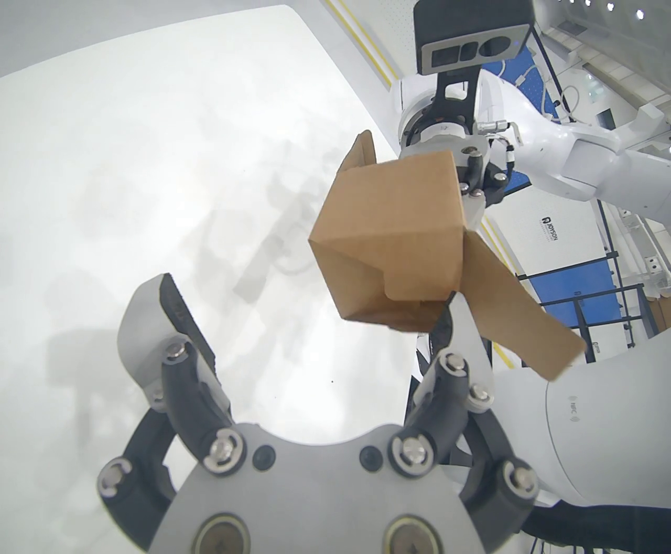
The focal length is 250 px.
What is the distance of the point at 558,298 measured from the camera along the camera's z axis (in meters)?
3.09

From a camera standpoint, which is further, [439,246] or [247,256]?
[247,256]

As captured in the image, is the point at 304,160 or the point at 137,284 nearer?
the point at 137,284

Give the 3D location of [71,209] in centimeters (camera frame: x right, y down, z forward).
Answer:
(-19.2, -5.6, 18.2)

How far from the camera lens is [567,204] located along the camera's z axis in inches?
101.08

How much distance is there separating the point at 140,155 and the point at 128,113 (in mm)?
45

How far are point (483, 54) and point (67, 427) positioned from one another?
36.2 cm

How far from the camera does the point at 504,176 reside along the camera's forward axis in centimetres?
17.7

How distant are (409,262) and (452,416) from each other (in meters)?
0.07

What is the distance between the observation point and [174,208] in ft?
0.78

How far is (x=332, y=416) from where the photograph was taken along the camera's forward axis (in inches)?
11.87

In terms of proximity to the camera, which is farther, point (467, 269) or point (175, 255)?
point (175, 255)

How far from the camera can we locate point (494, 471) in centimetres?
6.3

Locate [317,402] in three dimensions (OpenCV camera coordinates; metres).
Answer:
(-0.004, 0.142, 0.292)

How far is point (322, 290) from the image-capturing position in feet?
1.13

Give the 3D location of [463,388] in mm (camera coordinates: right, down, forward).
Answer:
(44, 33, 77)

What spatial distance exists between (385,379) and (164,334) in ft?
1.21

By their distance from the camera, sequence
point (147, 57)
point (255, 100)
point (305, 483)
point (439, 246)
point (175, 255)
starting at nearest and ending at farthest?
point (305, 483)
point (439, 246)
point (175, 255)
point (147, 57)
point (255, 100)

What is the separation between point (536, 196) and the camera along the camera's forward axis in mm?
2675

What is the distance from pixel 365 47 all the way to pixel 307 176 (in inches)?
113.74

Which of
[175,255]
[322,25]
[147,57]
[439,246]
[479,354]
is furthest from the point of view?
[322,25]

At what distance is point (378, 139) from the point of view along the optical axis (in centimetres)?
57.4

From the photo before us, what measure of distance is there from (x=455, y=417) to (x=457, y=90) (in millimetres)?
269
